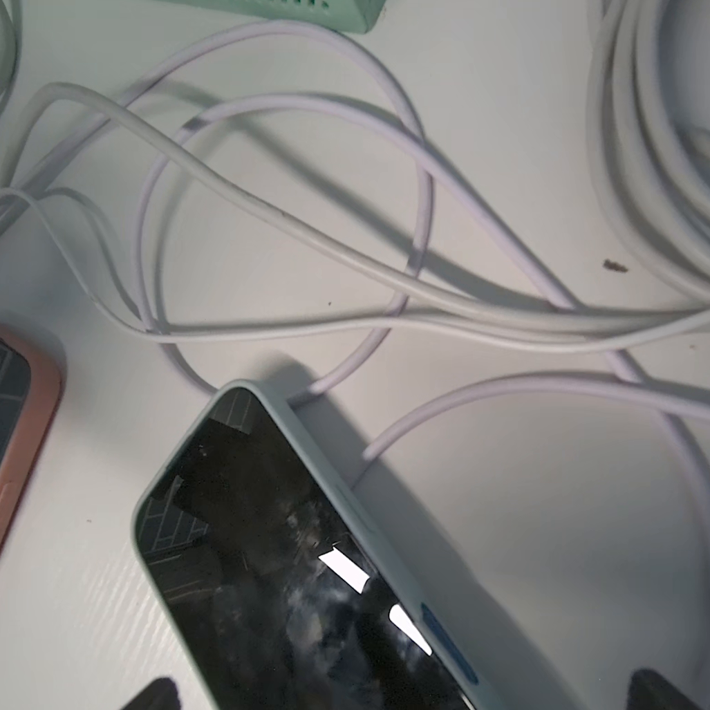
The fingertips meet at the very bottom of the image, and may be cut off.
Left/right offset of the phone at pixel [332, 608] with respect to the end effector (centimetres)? 1.7 centimetres left
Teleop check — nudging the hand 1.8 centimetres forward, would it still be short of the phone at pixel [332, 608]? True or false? true
